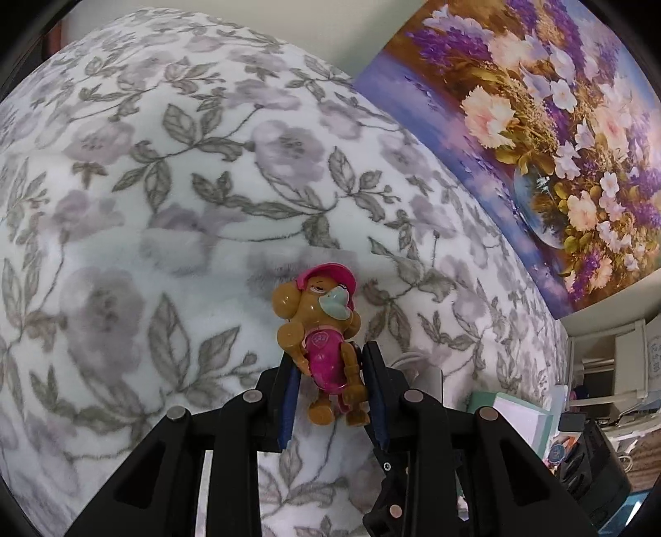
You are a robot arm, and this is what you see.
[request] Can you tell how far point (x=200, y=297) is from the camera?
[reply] 13.4 centimetres
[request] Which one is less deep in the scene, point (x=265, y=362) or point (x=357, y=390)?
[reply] point (x=357, y=390)
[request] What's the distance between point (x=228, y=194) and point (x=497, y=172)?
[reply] 32.6 centimetres
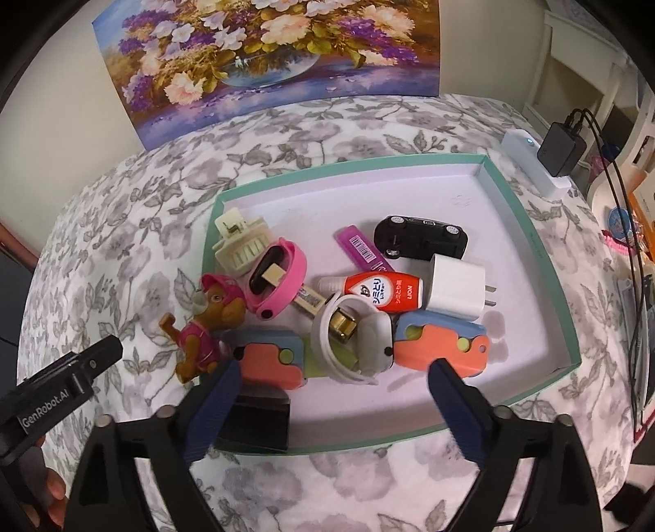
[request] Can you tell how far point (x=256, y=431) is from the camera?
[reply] 12.7 centimetres
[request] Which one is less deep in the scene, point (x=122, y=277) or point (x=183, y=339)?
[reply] point (x=183, y=339)
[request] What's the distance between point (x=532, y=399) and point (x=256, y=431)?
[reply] 21.4 centimetres
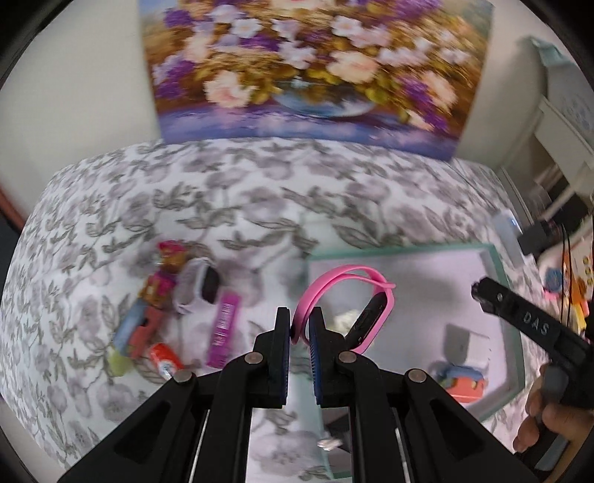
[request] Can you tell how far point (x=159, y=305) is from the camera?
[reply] 20.4 centimetres
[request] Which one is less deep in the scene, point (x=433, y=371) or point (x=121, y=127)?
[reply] point (x=433, y=371)
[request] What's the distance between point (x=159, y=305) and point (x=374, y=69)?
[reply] 43.9 centimetres
